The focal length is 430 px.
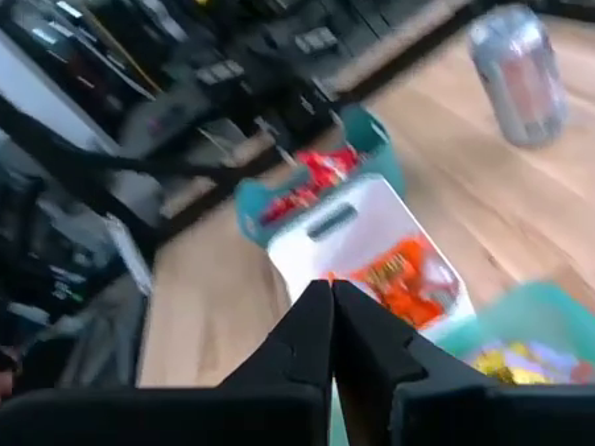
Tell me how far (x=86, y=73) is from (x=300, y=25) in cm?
347.0

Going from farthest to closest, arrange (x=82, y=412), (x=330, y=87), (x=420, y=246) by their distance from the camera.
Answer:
1. (x=330, y=87)
2. (x=420, y=246)
3. (x=82, y=412)

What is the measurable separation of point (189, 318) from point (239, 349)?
0.133 metres

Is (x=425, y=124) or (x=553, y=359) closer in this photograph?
(x=553, y=359)

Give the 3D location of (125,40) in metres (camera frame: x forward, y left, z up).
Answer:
(3.397, 1.372, 1.460)

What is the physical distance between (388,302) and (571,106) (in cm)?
29.5

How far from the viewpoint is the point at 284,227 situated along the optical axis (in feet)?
1.550

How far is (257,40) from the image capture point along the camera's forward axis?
496 millimetres

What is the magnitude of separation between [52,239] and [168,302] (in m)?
1.524

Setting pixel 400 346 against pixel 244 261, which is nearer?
pixel 400 346

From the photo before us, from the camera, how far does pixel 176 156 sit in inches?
46.71

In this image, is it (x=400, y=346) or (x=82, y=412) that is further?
(x=400, y=346)

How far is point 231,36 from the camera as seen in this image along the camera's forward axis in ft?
1.686

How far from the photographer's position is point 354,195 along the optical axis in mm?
439

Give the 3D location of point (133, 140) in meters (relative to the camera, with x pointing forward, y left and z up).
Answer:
(1.299, 0.499, 0.252)

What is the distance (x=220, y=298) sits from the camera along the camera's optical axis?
0.585m

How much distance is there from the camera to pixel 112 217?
29.97 inches

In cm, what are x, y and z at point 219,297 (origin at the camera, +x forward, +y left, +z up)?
(58.9, 10.7, -10.3)

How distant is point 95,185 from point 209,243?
22.1cm

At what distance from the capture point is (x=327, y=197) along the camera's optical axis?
45.8cm

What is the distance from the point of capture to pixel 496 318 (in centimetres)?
28.2

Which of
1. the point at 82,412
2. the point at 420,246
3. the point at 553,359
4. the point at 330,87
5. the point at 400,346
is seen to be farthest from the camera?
the point at 330,87

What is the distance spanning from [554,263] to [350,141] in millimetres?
312
